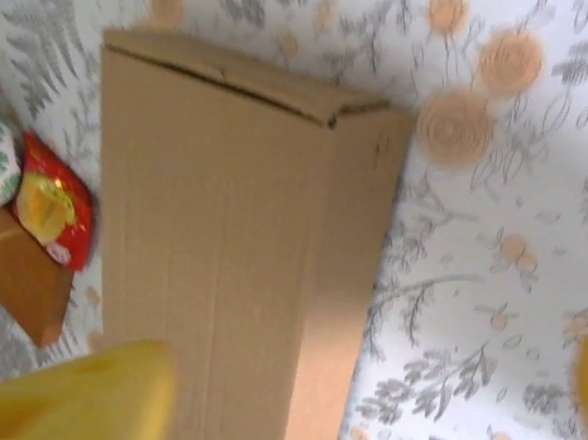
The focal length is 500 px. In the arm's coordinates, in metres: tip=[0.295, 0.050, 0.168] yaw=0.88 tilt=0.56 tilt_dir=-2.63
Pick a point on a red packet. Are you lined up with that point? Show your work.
Red packet: pixel (51, 213)
Going straight down, the gripper lands at: (545, 177)
Gap right in the image ≈ -0.385 m
Gap up in the image ≈ -0.068 m
Image right, in the arm's axes = (cos(yaw), sin(yaw)) = (cos(0.88), sin(0.88)) = (0.637, 0.771)
Image up, in the arm's axes = (-sin(yaw), cos(yaw)) = (-0.771, 0.637)
Move = gap right · image right + gap up · image up = -0.385 · (0.637, 0.771) + (-0.068) · (-0.771, 0.637) = (-0.193, -0.340) m
New position = tip + move = (0.295, 0.050) + (-0.193, -0.340) = (0.102, -0.290) m
Length of the move = √((-0.193)² + (-0.340)²) = 0.391 m
Lined up (within 0.02 m)? 0.391 ≥ 0.02, so no
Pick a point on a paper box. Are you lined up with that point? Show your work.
Paper box: pixel (238, 252)
Going straight down, the gripper lands at: (545, 177)
Gap right in the image ≈ -0.139 m
Gap up in the image ≈ -0.042 m
Image right, in the arm's axes = (cos(yaw), sin(yaw)) = (cos(0.88), sin(0.88)) = (0.637, 0.771)
Image up, in the arm's axes = (-sin(yaw), cos(yaw)) = (-0.771, 0.637)
Move = gap right · image right + gap up · image up = -0.139 · (0.637, 0.771) + (-0.042) · (-0.771, 0.637) = (-0.056, -0.134) m
New position = tip + move = (0.295, 0.050) + (-0.056, -0.134) = (0.239, -0.084) m
Length of the move = √((-0.056)² + (-0.134)²) = 0.145 m
Lined up (within 0.02 m)? 0.145 ≥ 0.02, so no
